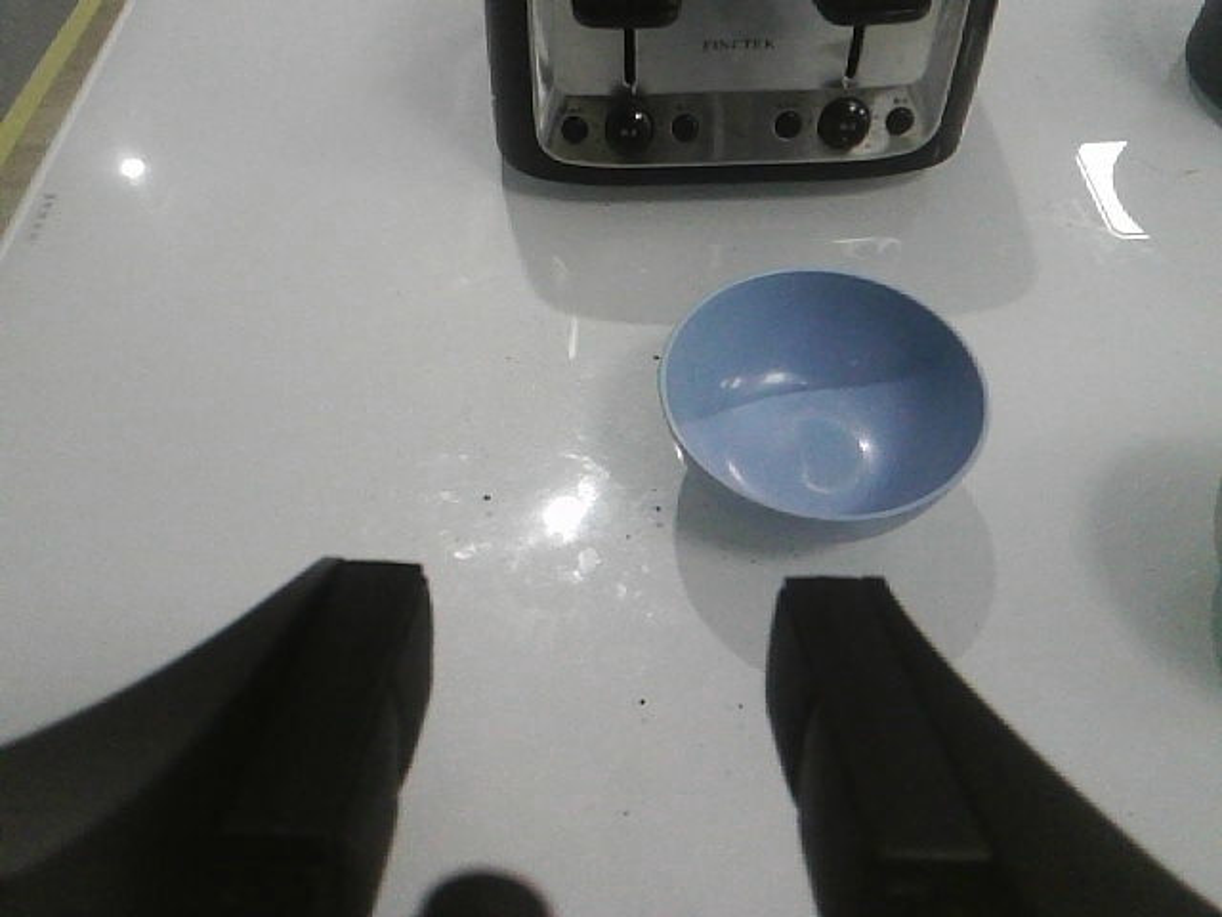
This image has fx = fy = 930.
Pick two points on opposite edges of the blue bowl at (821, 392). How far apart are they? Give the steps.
Real size ≈ 13.3 cm
Opposite edges: (661, 396), (986, 396)
Size in the image = 986 − 661 = 325 px
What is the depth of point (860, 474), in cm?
42.6
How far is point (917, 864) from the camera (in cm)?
7.3
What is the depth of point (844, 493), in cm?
42.1
